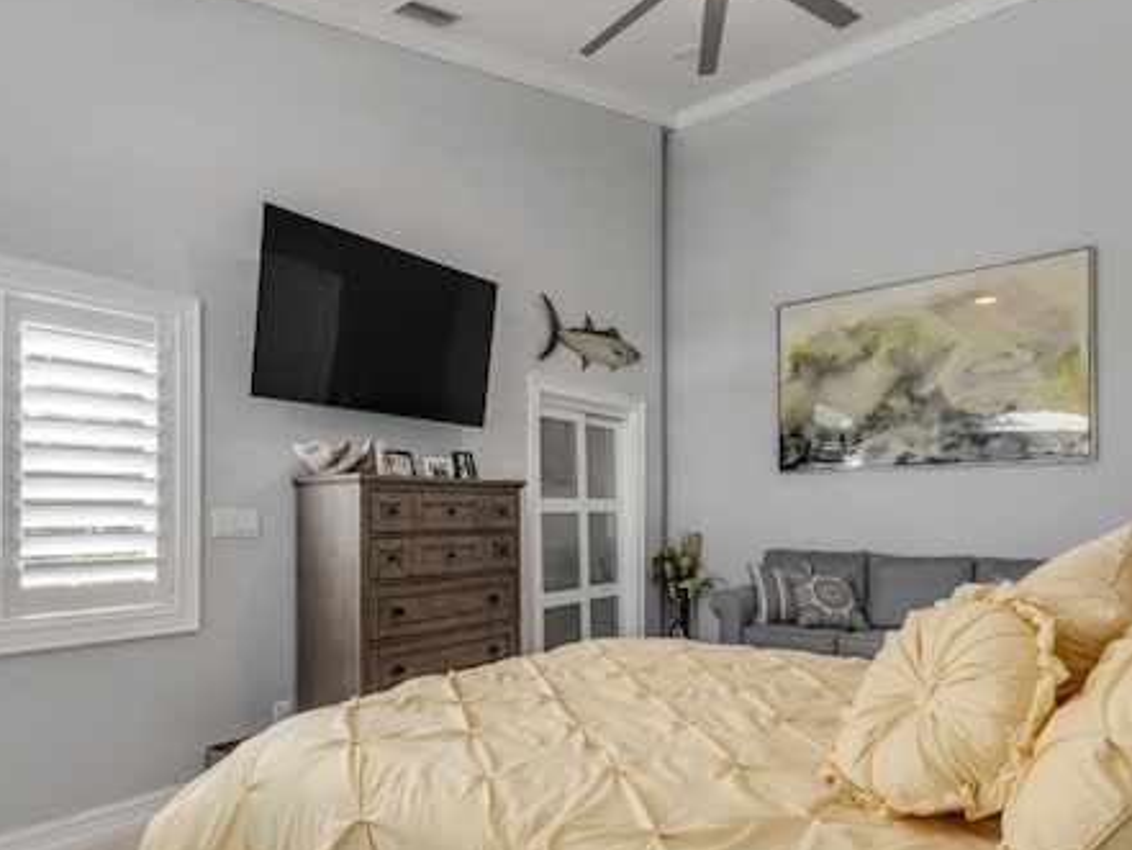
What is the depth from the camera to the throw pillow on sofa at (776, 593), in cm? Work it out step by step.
Opposite edges: (763, 561), (763, 624)
Actual span parallel to the image plane ≈ 33.9 cm
Apparent span = 624 − 561 = 63 px
Focal length ≈ 810 px
Depth = focal length × actual span / apparent span = 810 × 33.9 / 63 = 435.9 cm
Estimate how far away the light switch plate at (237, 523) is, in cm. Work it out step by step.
Opposite edges: (208, 523), (261, 523)
Actual span parallel to the image plane ≈ 21.8 cm
Apparent span = 261 − 208 = 53 px
Depth = focal length × actual span / apparent span = 810 × 21.8 / 53 = 333.2 cm
